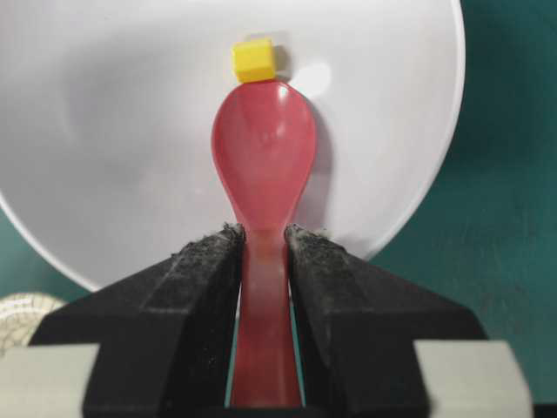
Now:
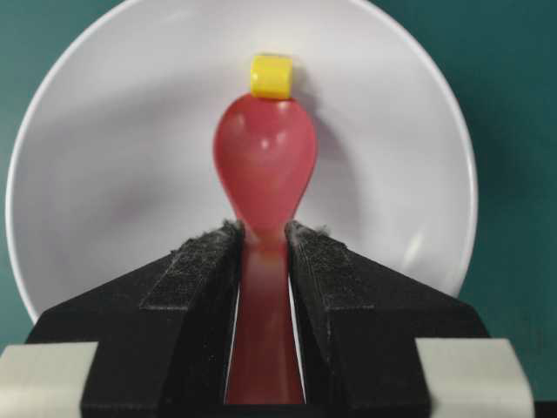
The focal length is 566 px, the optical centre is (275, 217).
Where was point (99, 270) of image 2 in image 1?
[67, 158]
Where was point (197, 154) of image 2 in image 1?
[169, 37]
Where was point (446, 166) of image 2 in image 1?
[432, 37]
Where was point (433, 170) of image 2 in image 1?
[418, 43]
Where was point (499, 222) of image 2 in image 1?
[492, 108]
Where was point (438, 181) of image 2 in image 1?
[423, 55]
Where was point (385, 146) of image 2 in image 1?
[370, 22]
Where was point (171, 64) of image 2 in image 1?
out of view
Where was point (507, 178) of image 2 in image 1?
[502, 61]
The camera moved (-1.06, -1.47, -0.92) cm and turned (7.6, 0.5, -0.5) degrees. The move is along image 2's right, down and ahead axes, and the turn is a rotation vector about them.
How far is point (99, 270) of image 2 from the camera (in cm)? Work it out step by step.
Same point in image 1: (67, 158)
Lens distortion: small
Without the rotation = (67, 158) rotated by (-7.6, -0.5, 0.5) degrees = (63, 231)
Shift in y = 231 - 270 = -39 px
Pixels from centre = 231 - 217 = 14 px
Depth = (focal length * move down - pixels from centre * move ahead) / shift = (566 * (-1.47) - 14 * (-0.92)) / (-39) = (-832.02 - (-12.88)) / (-39) = -819.14 / (-39) = 21.0 cm
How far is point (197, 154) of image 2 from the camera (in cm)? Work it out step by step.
Same point in image 1: (169, 37)
Lens distortion: small
Without the rotation = (169, 37) rotated by (-7.6, -0.5, 0.5) degrees = (169, 116)
Shift in y = 116 - 154 = -38 px
Pixels from centre = 116 - 217 = -101 px
Depth = (focal length * move down - pixels from centre * move ahead) / shift = (566 * (-1.47) - (-101) * (-0.92)) / (-38) = (-832.02 - 92.92) / (-38) = -924.94 / (-38) = 24.3 cm
